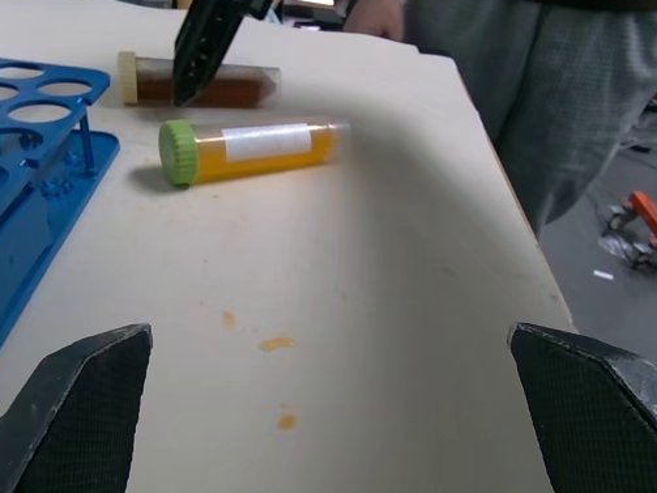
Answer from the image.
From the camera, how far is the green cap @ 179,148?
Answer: 26.9 cm
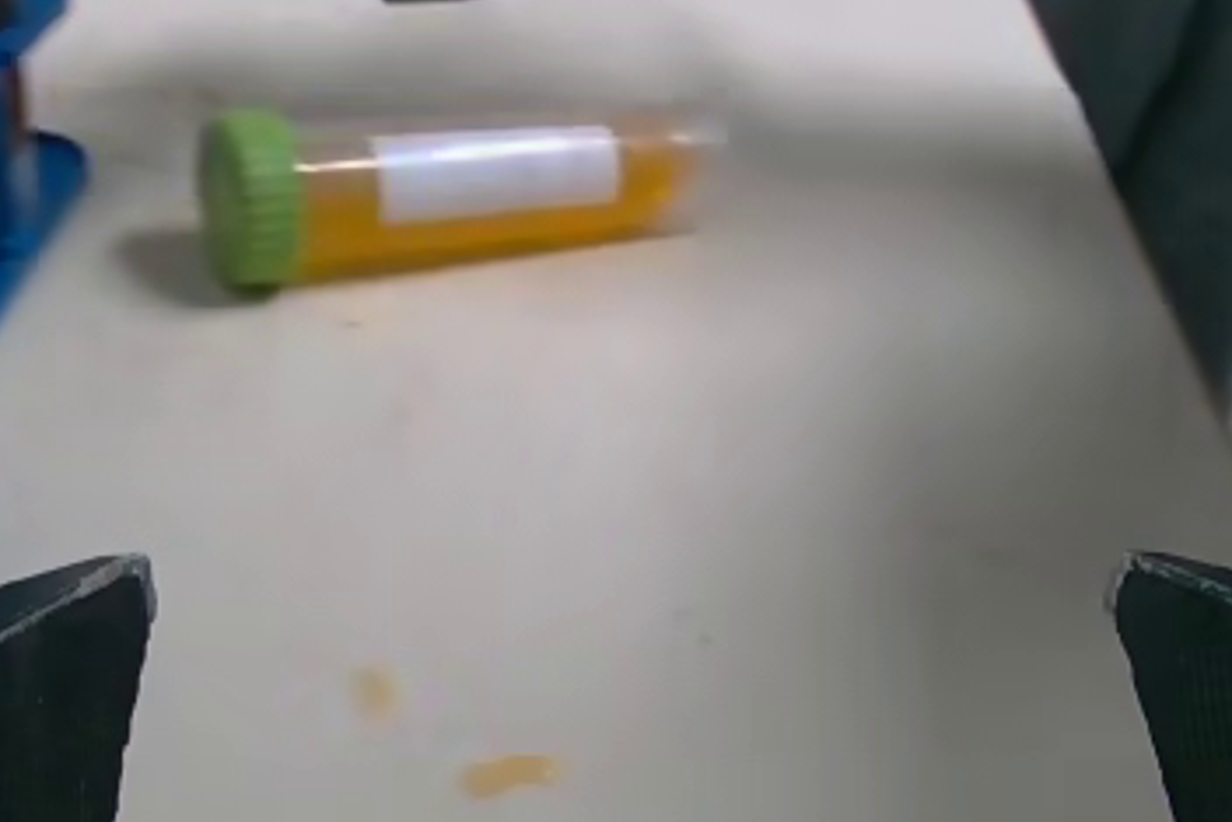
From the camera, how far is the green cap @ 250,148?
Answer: 26.1 cm
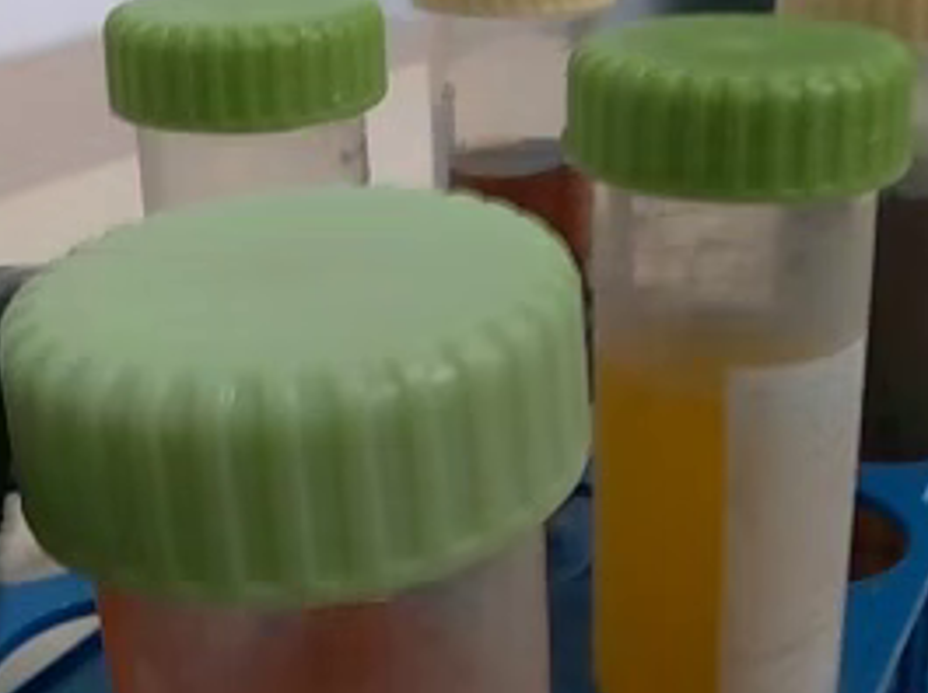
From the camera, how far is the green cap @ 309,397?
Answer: 7.0 cm
